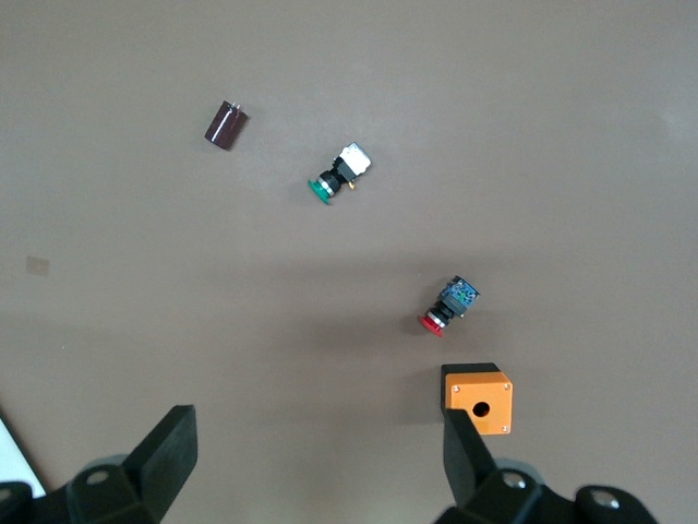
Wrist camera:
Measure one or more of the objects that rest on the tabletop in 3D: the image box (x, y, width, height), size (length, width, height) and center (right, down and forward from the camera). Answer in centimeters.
- dark brown capacitor: [205, 100, 44, 50]; [5.3, 3.0, 2.6]; [-14.9, -16.8, 51.9] cm

